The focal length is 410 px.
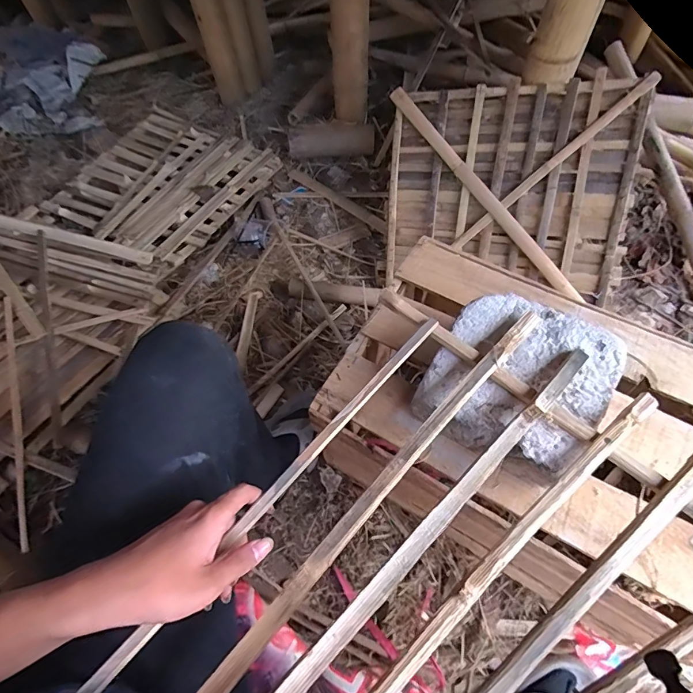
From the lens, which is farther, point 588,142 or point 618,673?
point 588,142

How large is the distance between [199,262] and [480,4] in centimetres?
117.8

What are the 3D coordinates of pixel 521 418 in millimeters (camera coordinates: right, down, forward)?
(182, 75, 429)

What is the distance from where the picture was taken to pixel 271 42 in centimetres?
152.8

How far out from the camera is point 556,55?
827 mm

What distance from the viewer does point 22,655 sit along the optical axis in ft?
0.91

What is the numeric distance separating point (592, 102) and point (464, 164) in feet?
0.88

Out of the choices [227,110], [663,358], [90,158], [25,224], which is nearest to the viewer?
[663,358]

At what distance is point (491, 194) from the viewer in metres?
0.93

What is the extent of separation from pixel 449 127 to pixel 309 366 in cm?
64.5

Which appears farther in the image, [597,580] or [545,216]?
[545,216]

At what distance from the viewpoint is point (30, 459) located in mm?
758

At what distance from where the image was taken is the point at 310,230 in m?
1.18

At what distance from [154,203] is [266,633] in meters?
1.15

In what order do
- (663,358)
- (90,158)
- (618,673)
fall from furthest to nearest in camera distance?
(90,158)
(663,358)
(618,673)

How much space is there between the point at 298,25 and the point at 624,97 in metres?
1.25

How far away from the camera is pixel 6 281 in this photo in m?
0.94

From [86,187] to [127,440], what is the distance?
112.7 centimetres

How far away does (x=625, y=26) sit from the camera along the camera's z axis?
1.22m

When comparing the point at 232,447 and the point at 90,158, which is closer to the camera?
the point at 232,447

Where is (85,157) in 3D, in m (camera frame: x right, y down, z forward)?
(-0.864, -0.625, 1.361)

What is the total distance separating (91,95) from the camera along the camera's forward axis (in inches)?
59.63

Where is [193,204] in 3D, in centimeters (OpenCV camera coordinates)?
(-43.6, -40.4, 117.2)
